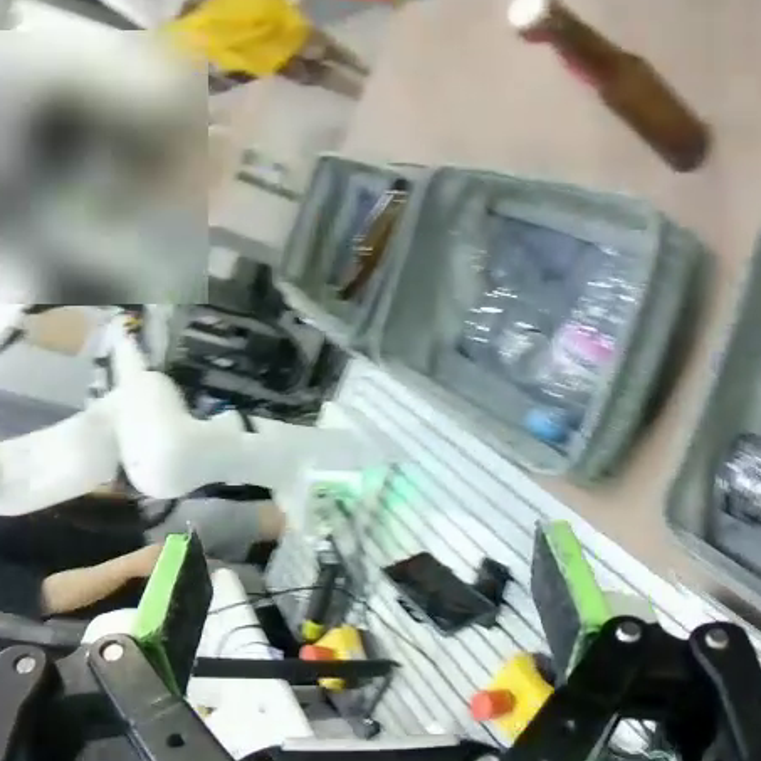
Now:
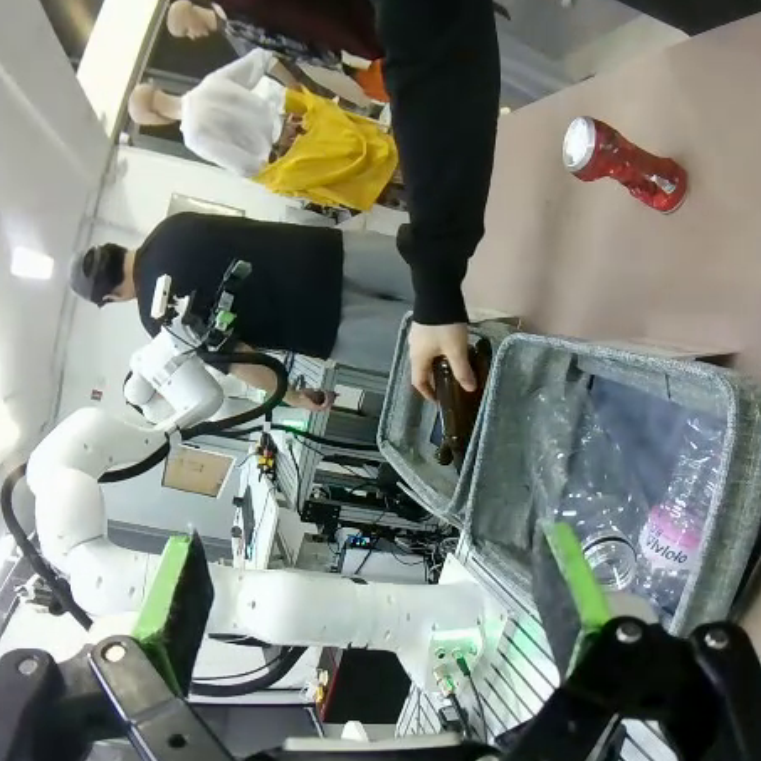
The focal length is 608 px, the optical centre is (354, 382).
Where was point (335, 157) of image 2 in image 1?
[244, 21]
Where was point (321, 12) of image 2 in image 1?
out of view
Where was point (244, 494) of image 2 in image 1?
[107, 354]
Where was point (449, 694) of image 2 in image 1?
[327, 537]
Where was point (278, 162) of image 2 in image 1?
[186, 19]
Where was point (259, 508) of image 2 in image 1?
[123, 368]
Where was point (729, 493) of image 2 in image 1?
[650, 298]
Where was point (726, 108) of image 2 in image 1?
[669, 8]
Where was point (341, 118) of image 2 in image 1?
out of view
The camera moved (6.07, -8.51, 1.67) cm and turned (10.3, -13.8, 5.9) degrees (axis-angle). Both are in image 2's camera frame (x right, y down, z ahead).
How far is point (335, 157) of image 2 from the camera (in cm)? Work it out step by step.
In image 1: (244, 21)
Lens distortion: too large to triangulate
Depth by eye ≈ 233.3 cm
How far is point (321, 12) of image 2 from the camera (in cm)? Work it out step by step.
In image 1: out of view, so can't triangulate
Depth by eye ≈ 167.5 cm
